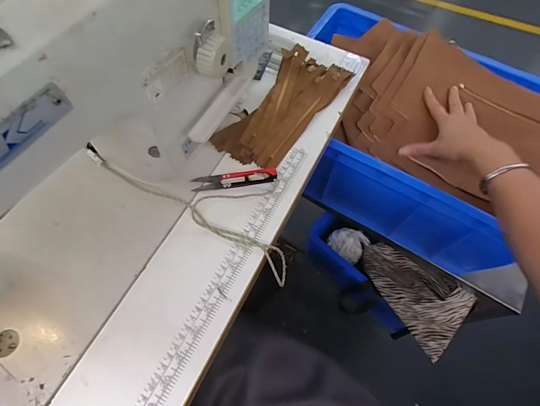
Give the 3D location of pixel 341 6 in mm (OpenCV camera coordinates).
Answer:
(151, -413, 667)

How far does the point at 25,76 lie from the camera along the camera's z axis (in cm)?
19.5

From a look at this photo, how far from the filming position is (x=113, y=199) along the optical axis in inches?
15.32

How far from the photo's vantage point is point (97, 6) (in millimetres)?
219

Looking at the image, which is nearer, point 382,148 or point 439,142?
point 439,142

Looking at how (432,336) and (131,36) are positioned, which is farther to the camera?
(432,336)

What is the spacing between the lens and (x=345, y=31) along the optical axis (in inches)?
27.39

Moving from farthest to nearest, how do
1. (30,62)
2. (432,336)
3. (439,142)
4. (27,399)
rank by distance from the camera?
(432,336) > (439,142) > (27,399) > (30,62)

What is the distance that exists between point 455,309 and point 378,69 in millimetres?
498

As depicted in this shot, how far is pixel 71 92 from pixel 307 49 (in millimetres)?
388

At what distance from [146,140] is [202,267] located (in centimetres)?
14.8

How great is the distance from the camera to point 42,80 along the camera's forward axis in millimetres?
202

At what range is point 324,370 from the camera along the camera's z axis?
479 mm

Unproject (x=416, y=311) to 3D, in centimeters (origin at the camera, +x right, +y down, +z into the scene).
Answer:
(31.2, 23.1, 67.3)

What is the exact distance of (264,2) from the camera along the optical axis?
36.5cm

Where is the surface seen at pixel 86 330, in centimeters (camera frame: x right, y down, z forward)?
(-18.5, 12.9, 32.1)

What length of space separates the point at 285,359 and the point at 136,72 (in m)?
0.41

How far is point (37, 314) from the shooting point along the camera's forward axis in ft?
1.07

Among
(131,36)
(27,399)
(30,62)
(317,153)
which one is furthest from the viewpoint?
(317,153)

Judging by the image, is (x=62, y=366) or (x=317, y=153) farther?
(x=317, y=153)

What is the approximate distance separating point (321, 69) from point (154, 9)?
0.28 m

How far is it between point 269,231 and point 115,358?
201mm

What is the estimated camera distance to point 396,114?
53.8 centimetres
